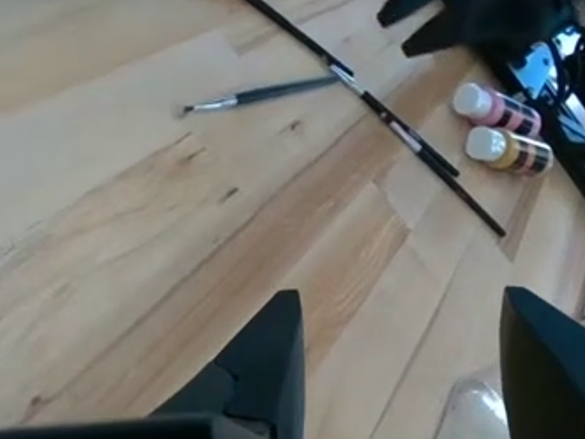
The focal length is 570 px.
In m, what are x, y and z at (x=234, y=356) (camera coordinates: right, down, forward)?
(-0.008, 0.019, 0.080)

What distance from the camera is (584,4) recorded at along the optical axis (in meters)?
0.268

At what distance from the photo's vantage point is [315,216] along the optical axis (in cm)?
33.0

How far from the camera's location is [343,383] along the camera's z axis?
29.1 centimetres

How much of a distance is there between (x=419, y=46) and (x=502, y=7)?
0.047m

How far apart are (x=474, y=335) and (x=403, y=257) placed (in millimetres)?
74

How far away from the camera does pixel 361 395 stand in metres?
0.294

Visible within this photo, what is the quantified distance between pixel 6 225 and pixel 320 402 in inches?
6.21

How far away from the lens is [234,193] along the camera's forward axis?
0.300 meters

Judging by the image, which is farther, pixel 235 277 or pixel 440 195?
pixel 440 195

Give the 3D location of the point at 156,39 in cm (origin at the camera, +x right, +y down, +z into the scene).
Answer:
(-7.2, -9.6, 31.2)

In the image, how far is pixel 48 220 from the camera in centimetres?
23.5

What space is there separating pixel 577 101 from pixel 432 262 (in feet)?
1.262

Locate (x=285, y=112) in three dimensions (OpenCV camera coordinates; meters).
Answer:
(-0.004, -0.065, 0.351)

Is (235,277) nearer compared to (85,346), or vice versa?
(85,346)

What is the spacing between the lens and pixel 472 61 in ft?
1.854

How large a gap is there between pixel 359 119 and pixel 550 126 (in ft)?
0.973

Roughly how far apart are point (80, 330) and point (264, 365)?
0.168m

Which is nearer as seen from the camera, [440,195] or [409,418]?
[409,418]

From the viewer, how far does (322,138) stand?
0.363m

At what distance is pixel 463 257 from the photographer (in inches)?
15.98

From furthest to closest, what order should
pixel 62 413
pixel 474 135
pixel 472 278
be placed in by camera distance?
1. pixel 474 135
2. pixel 472 278
3. pixel 62 413

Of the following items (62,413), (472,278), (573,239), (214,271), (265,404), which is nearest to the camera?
(265,404)
